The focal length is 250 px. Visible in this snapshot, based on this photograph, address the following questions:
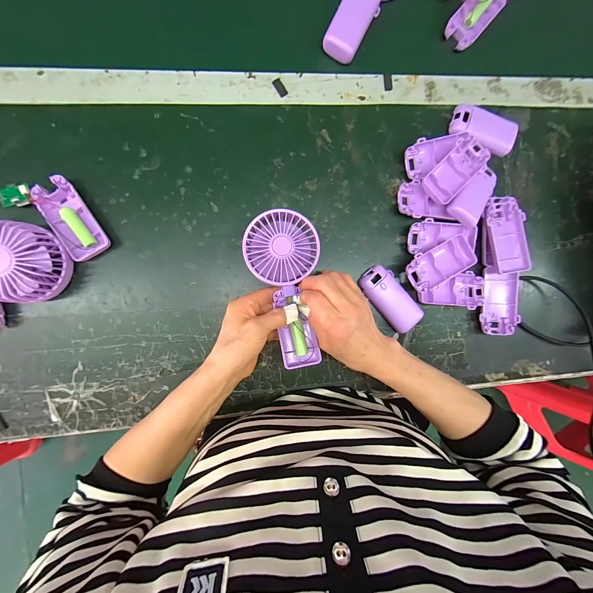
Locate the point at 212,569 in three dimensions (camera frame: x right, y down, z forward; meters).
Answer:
(-0.051, 0.167, 0.155)

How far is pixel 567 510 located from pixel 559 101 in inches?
20.55

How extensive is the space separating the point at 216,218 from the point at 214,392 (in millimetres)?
207

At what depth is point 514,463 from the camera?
0.255 meters

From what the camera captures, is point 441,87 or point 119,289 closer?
point 119,289

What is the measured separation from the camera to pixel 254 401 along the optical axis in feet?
1.088

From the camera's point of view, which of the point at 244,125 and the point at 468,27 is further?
the point at 468,27

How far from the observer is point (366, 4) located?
1.075 feet

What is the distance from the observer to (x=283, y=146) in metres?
0.329

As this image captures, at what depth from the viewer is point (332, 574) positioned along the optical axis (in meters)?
0.155

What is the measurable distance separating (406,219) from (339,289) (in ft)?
0.526

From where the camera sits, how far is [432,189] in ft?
1.082

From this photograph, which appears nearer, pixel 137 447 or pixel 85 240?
pixel 137 447

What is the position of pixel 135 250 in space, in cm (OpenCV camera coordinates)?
(-20.0, -5.7, 31.4)

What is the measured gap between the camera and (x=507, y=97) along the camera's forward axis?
364mm

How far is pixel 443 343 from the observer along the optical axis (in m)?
0.360

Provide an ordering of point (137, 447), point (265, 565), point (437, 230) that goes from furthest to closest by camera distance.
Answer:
point (437, 230)
point (137, 447)
point (265, 565)

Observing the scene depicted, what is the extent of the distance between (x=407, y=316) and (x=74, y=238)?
41.6 centimetres

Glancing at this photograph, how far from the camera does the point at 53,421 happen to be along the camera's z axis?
31.1 centimetres

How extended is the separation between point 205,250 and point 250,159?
13.0 cm

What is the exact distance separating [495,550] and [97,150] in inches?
20.88

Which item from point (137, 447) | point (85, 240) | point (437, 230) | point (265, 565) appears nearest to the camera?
point (265, 565)

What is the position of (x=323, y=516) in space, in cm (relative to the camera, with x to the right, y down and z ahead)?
(1.9, 15.7, 18.1)
